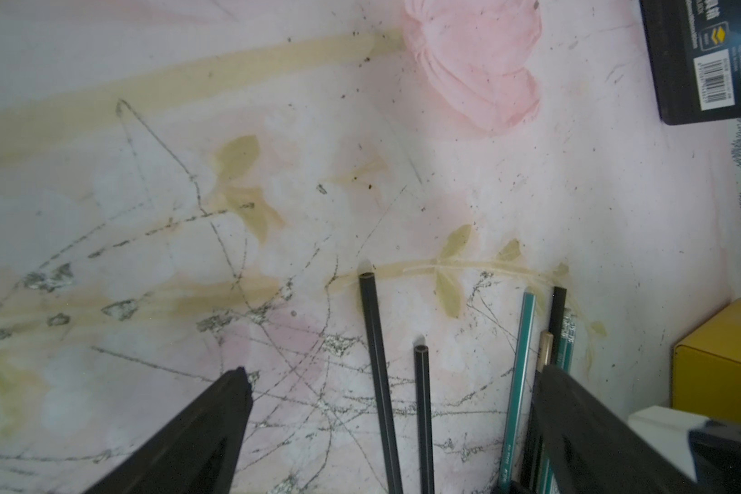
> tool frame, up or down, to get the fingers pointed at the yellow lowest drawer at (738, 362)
down
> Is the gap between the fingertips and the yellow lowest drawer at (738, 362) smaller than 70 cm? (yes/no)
yes
